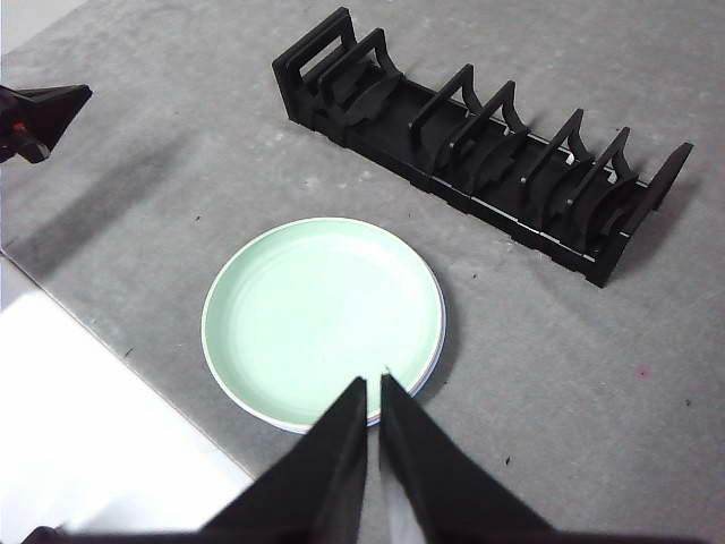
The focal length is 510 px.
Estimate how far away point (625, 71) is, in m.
0.59
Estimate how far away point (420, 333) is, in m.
0.44
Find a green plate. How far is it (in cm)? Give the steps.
Pixel: (323, 319)
Opposite edges: (200, 338), (445, 310)
Apparent span = √((445 - 200)² + (338 - 310)²) = 247 px
Physical span ≈ 21.1 cm
Depth = focal length · physical span / apparent span = 510 · 21.1 / 247 = 43.6 cm
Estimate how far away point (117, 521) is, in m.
0.40
